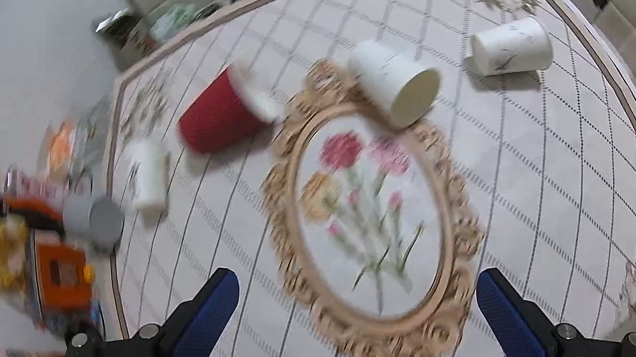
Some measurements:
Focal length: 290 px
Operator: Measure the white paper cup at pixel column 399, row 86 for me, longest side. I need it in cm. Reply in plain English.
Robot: 10.1 cm.
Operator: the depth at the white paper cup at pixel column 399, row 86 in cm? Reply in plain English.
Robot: 26.6 cm from the camera.
